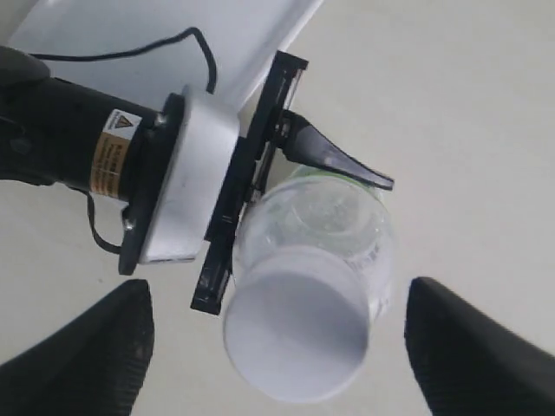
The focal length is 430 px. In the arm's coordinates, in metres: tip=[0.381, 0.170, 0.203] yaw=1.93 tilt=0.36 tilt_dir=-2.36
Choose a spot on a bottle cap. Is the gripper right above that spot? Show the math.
Bottle cap: pixel (296, 334)
Going straight down, the gripper lands at: (281, 310)
Gap right in the picture ≈ 0.005 m
Gap up in the picture ≈ -0.004 m
Picture right, in the arm's axes = (cos(yaw), sin(yaw)) = (cos(1.93), sin(1.93)) = (-0.352, 0.936)
Picture up, in the arm's axes = (-sin(yaw), cos(yaw)) = (-0.936, -0.352)
Move = gap right · picture right + gap up · picture up = 0.005 · (-0.352, 0.936) + (-0.004) · (-0.936, -0.352) = (0.002, 0.006) m
New position = tip + move = (0.381, 0.170) + (0.002, 0.006) = (0.383, 0.176) m
Length of the move = √(0.002² + 0.006²) = 0.006 m
Lined up (within 0.02 m)? 0.006 < 0.02, so yes
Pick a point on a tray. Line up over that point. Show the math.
Tray: pixel (173, 25)
Going straight down, the gripper lands at: (281, 310)
Gap right in the picture ≈ -0.124 m
Gap up in the picture ≈ 0.163 m
Picture right, in the arm's axes = (cos(yaw), sin(yaw)) = (cos(1.93), sin(1.93)) = (-0.352, 0.936)
Picture up, in the arm's axes = (-sin(yaw), cos(yaw)) = (-0.936, -0.352)
Move = gap right · picture right + gap up · picture up = -0.124 · (-0.352, 0.936) + 0.163 · (-0.936, -0.352) = (-0.109, -0.173) m
New position = tip + move = (0.381, 0.170) + (-0.109, -0.173) = (0.272, -0.003) m
Length of the move = √((-0.109)² + (-0.173)²) = 0.204 m
Lined up already (within 0.02 m)? 0.204 ≥ 0.02, so no
